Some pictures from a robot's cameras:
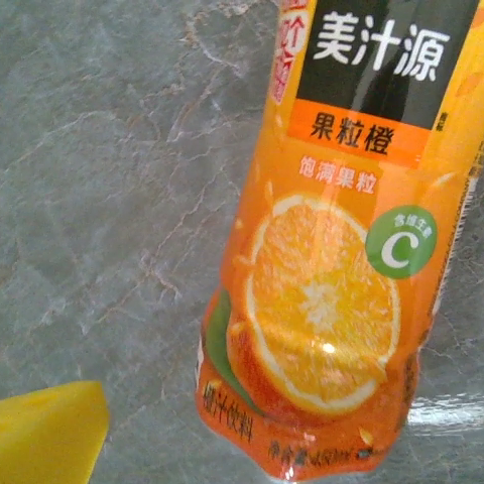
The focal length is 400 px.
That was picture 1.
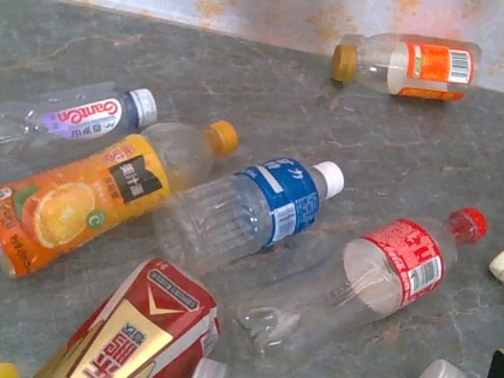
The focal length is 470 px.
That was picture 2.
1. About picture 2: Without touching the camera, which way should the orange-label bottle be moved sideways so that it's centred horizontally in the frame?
right
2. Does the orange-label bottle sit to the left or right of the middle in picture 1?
right
